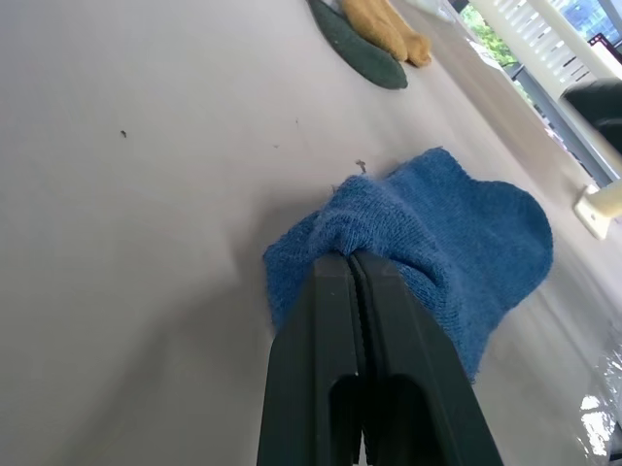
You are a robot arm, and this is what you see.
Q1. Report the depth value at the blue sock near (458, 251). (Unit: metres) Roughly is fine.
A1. 0.19 metres

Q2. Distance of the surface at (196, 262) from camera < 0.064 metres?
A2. no

